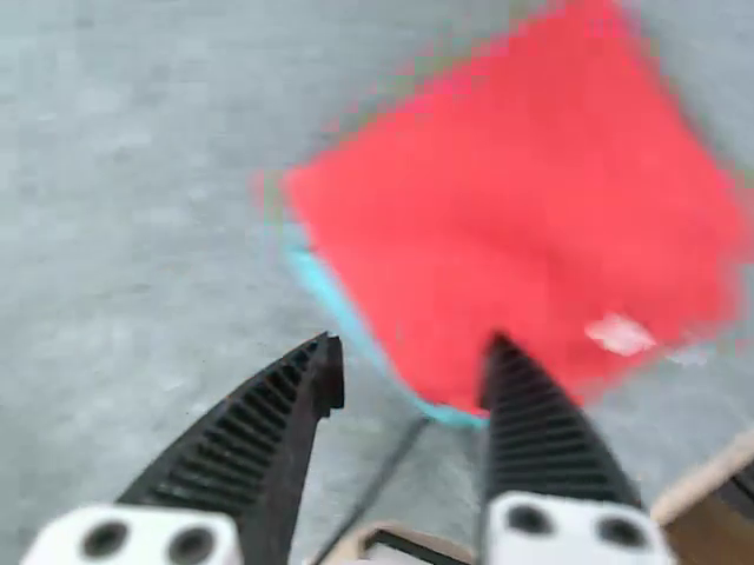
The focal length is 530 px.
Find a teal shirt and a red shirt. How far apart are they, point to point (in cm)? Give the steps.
Teal shirt: at (343, 307), depth ≈ 28.0 cm
Red shirt: at (520, 224), depth ≈ 26.3 cm
Difference in the image plane ≈ 9.7 cm
Depth difference = 28.0 − 26.3 = 1.7 cm
Straight-line distance = √(difference in the image plane² + depth difference²) = √(9.7² + 1.7²) = 9.8 cm
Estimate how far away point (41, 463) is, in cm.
29.9
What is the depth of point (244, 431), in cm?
9.9
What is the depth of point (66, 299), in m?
0.29
